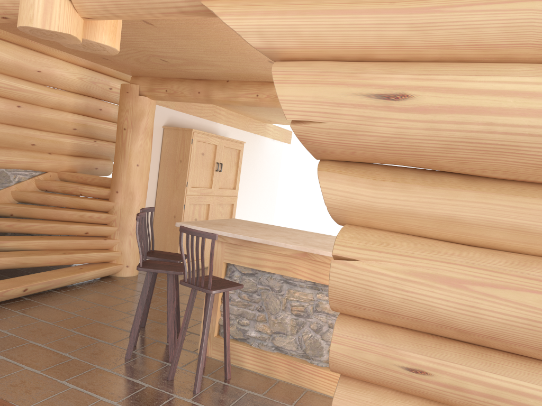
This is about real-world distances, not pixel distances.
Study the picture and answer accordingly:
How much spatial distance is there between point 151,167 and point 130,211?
0.91 metres

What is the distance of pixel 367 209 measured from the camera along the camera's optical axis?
2.33 m

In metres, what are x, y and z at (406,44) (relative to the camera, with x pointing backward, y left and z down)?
(-2.24, -0.64, -0.76)

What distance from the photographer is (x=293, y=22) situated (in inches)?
95.6

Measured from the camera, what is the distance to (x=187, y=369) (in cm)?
422

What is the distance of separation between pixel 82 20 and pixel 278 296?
108 inches

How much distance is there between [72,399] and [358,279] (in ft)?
8.24

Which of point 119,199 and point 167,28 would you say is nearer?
point 167,28

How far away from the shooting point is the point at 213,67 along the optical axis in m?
5.74

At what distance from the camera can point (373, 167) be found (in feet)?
7.87

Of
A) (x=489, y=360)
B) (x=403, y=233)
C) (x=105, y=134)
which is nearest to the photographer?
(x=489, y=360)

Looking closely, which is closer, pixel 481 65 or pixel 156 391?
pixel 481 65

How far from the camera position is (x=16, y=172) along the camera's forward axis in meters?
7.00

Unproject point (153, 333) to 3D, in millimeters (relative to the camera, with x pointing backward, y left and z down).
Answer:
(-4997, 1254, 1389)

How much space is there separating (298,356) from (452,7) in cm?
317

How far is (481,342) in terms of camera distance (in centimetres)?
211

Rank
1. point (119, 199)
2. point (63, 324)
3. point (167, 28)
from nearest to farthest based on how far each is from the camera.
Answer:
point (167, 28)
point (63, 324)
point (119, 199)

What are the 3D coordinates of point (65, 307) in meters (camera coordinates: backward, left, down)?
(-5.44, 2.38, 1.22)

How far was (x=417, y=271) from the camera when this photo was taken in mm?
2131

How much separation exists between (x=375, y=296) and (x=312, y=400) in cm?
212

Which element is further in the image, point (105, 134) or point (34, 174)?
point (105, 134)

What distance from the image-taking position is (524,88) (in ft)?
6.38

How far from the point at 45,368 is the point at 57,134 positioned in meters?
4.59
